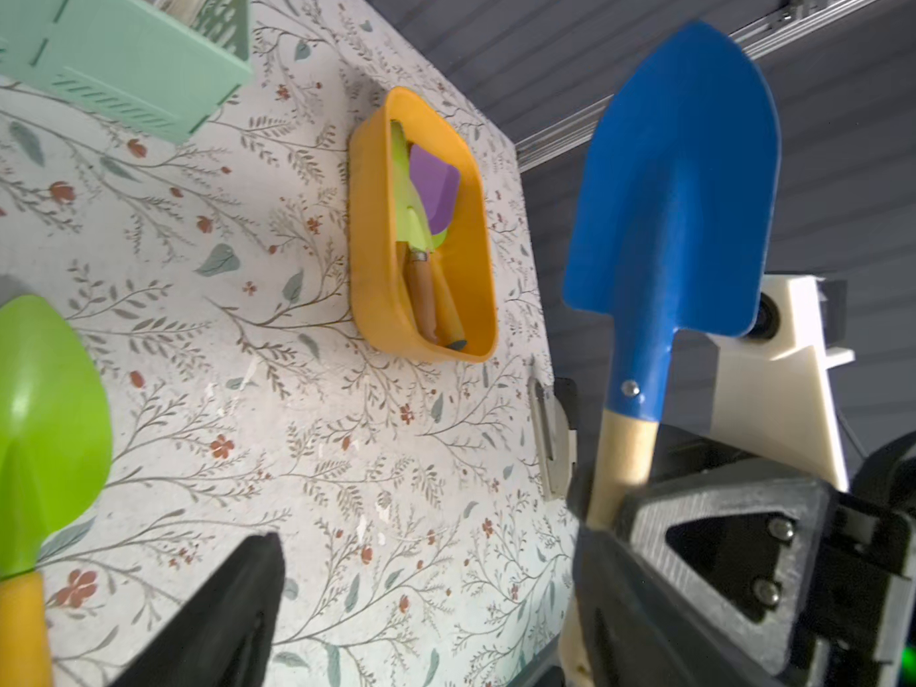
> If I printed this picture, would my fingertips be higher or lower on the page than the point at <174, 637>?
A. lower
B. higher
B.
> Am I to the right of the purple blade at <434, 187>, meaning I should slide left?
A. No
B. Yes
A.
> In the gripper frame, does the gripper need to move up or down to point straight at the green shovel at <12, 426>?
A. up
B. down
B.
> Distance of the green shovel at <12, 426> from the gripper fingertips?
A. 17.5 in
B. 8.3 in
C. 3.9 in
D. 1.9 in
B.
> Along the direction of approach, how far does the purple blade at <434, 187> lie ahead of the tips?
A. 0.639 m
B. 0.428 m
B.
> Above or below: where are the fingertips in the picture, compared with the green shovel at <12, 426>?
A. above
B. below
B.
